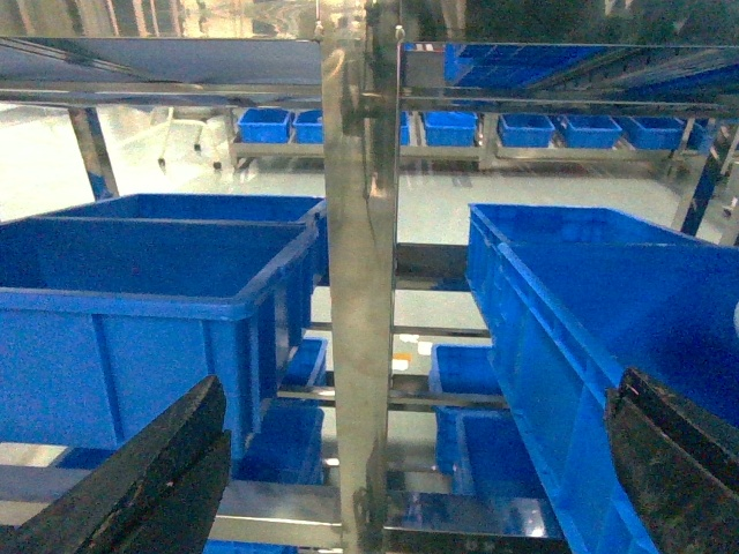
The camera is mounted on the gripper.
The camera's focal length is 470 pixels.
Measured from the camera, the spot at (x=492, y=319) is 69.0 cm away.
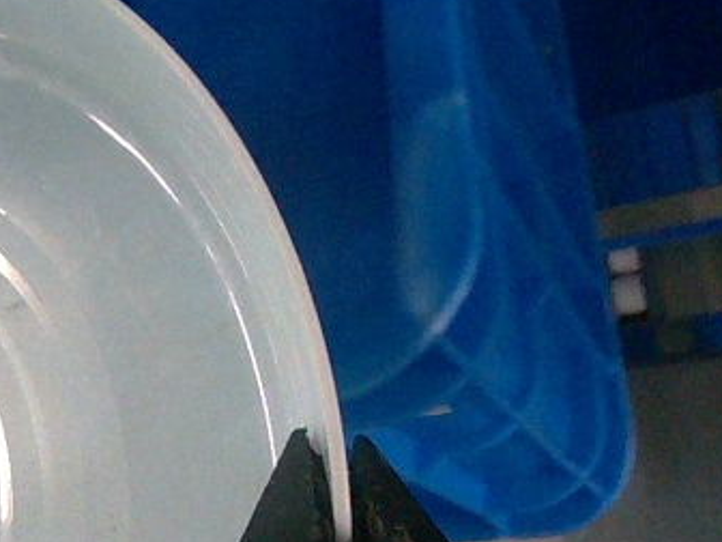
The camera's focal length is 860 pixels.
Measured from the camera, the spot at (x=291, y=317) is 9.2 cm away.
